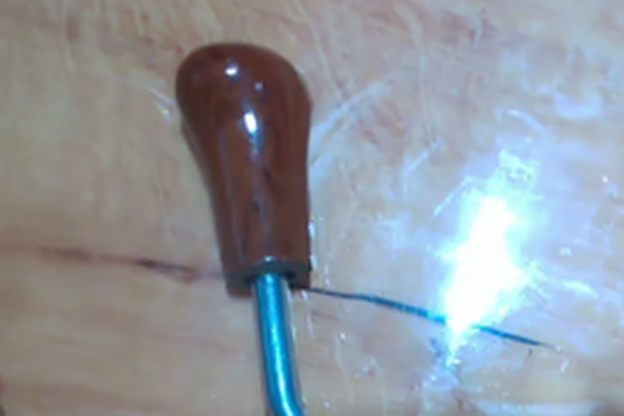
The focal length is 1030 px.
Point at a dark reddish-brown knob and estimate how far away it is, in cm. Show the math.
Location: (238, 85)
Endpoints: (243, 44), (243, 284)
Size in the image = 284 - 44 = 240 px
Real size ≈ 7.5 cm
Distance = focal length · real size / size in the image = 1030 · 7.5 / 240 = 32.2 cm
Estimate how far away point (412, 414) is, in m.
0.36
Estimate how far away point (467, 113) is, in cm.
36.4
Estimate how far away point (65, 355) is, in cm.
36.8
